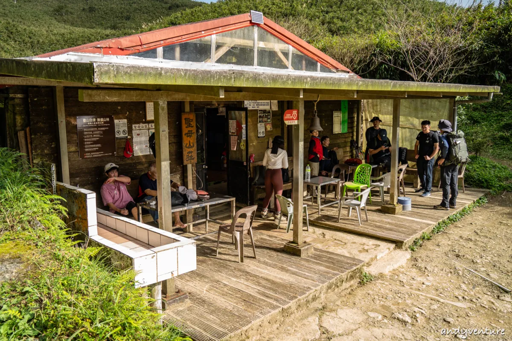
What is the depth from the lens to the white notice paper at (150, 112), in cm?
725.0
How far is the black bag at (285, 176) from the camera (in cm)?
901.6
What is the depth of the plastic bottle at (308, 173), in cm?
850.8
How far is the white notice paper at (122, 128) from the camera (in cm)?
690.2
